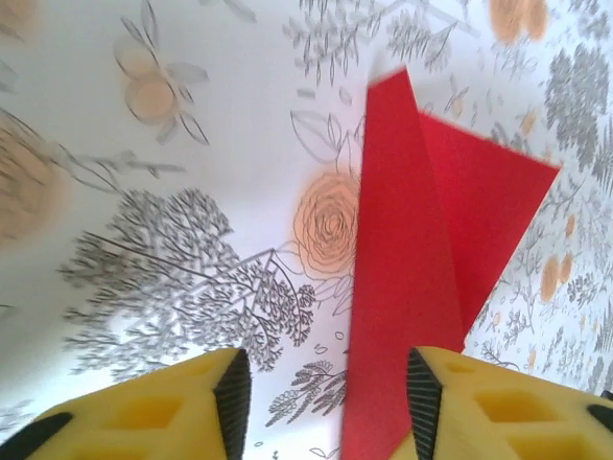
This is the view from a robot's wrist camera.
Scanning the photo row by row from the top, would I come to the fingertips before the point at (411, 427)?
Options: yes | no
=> yes
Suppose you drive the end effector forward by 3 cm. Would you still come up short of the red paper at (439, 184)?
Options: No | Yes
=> Yes
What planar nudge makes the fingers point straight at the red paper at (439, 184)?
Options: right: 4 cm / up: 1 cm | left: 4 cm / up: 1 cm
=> right: 4 cm / up: 1 cm
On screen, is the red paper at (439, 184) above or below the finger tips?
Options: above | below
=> above
